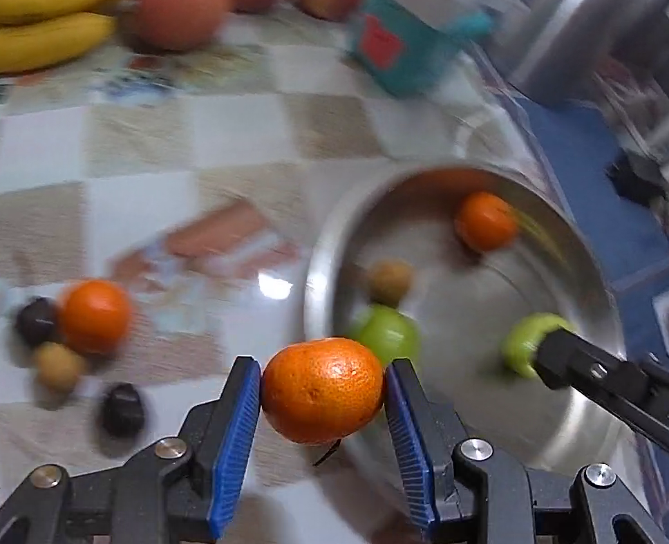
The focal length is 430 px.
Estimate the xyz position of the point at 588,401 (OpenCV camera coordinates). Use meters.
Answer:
(0.181, 0.094, 0.254)

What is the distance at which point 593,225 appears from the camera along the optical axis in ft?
1.14

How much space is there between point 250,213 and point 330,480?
0.506ft

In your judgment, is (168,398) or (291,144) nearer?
(168,398)

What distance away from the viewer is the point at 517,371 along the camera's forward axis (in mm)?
238

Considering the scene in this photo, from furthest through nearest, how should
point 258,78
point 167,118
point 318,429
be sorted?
1. point 258,78
2. point 167,118
3. point 318,429

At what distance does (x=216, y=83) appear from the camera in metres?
0.27

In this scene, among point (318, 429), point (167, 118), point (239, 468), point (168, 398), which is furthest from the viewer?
point (167, 118)

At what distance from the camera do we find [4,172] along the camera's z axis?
0.20 meters

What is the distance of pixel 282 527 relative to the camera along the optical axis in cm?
18.4

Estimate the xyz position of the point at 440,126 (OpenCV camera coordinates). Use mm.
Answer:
(88, -118, 326)

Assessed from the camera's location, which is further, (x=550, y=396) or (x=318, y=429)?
(x=550, y=396)

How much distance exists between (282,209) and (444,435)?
187mm

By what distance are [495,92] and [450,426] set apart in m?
0.38

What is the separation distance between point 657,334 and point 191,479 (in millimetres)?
430

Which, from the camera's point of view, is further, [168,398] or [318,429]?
[168,398]

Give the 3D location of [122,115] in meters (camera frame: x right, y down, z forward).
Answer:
(-0.138, -0.102, 0.239)

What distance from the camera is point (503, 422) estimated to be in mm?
242

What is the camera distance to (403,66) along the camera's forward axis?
0.29m

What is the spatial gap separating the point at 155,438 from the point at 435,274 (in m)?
0.19

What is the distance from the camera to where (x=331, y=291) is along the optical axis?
20.8 cm

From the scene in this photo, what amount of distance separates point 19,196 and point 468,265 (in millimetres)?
292

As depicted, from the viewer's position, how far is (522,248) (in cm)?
29.8
